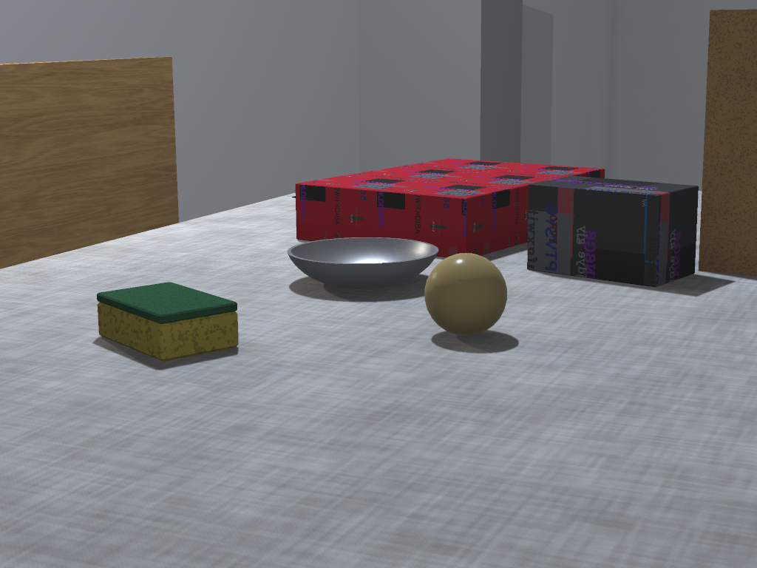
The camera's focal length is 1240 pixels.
[request] Which one is more in the foreground, the box seen at (429, 203) or the ball seen at (466, 294)?
[reply] ball
[request] what depth is the bowl seen at (363, 254) at
Report lengths in inches. Just the number.
[reply] 42.7
[request] What's the distance from my viewpoint to the point at (230, 483)? Report lengths in inches. Just the number.
[reply] 23.0
[request] Which one's nearer, the point at (523, 521) or the point at (625, 241)?
[reply] point at (523, 521)
[request] depth check: the point at (312, 93) beyond the point at (131, 177)?
[reply] yes
